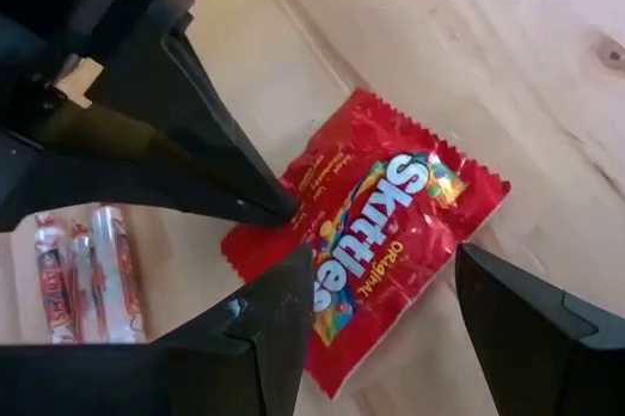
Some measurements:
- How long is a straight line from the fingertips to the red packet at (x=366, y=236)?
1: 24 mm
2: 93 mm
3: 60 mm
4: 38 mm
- 1: 24 mm
